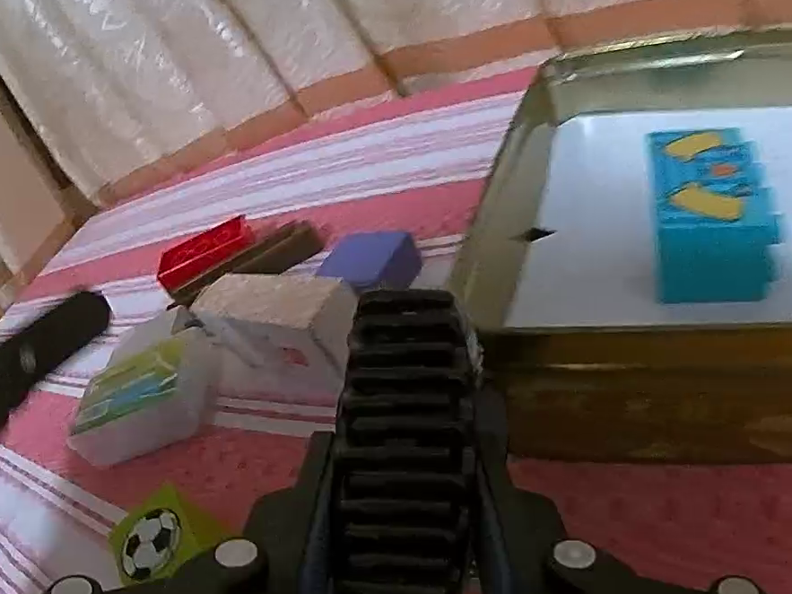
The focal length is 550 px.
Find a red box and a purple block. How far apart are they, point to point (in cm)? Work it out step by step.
Red box: pixel (186, 260), depth ≈ 32.9 cm
Purple block: pixel (370, 260), depth ≈ 24.3 cm
Gap across the image ≈ 12.2 cm
Depth gap = 32.9 - 24.3 = 8.6 cm
Distance = sqrt(gap across the image^2 + depth gap^2) = sqrt(12.2^2 + 8.6^2) = 14.9 cm
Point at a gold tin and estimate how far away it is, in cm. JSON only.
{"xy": [624, 406], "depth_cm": 12.9}
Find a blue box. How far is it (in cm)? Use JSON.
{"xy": [714, 220], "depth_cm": 14.5}
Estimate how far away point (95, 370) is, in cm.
32.4
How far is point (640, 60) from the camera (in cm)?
24.1
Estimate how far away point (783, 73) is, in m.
0.209
